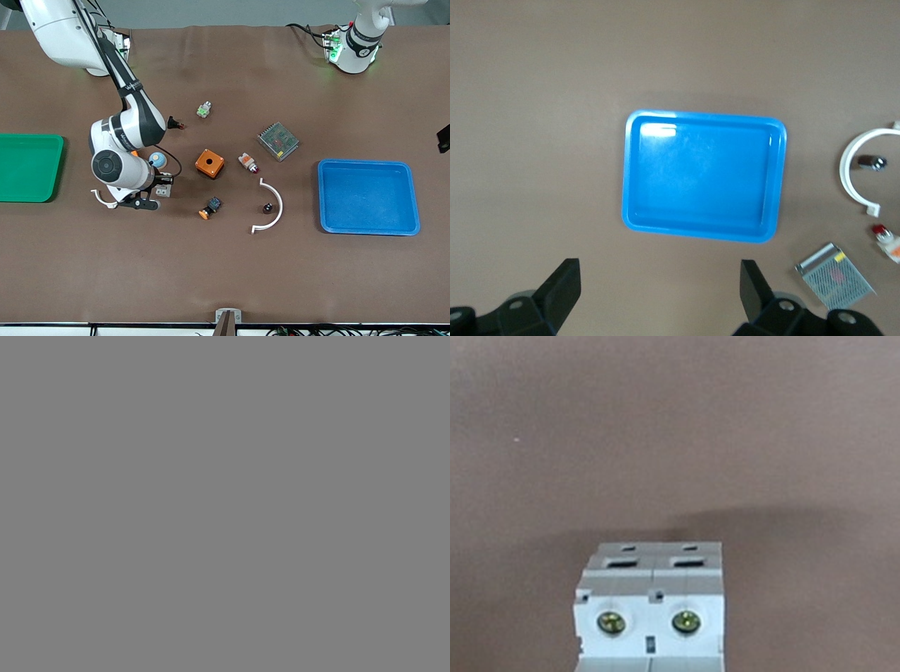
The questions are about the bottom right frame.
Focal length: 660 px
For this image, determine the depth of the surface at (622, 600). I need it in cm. 16 cm.
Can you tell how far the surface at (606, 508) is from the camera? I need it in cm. 22 cm.
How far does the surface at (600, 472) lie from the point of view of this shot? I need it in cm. 21 cm.
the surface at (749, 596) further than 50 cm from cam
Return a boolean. False
